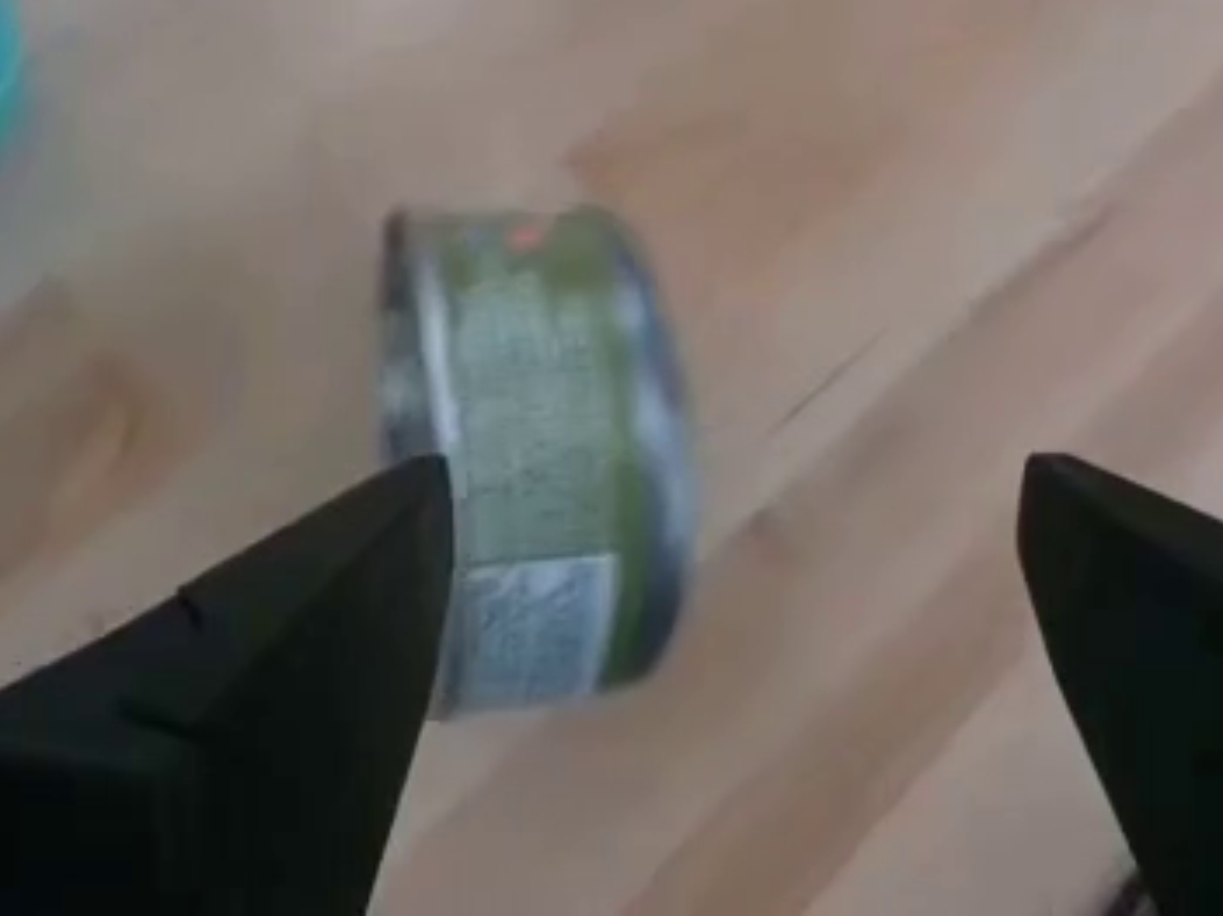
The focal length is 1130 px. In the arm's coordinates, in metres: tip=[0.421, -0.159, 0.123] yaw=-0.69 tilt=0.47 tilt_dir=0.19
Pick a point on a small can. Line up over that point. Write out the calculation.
Small can: pixel (531, 374)
Going straight down, the gripper lands at: (602, 437)
Offset right in the image ≈ -0.009 m
Offset up in the image ≈ 0.009 m
Image right, in the arm's axes = (cos(yaw), sin(yaw)) = (cos(-0.69), sin(-0.69)) = (0.771, -0.637)
Image up, in the arm's axes = (-sin(yaw), cos(yaw)) = (0.637, 0.771)
Move = offset right × image right + offset up × image up = -0.009 × (0.771, -0.637) + 0.009 × (0.637, 0.771) = (-0.001, 0.013) m
Target = tip + move = (0.421, -0.159) + (-0.001, 0.013) = (0.420, -0.146) m
Length of the move = √((-0.001)² + 0.013²) = 0.013 m
Lined up already (within 0.02 m)? 0.013 < 0.02, so yes
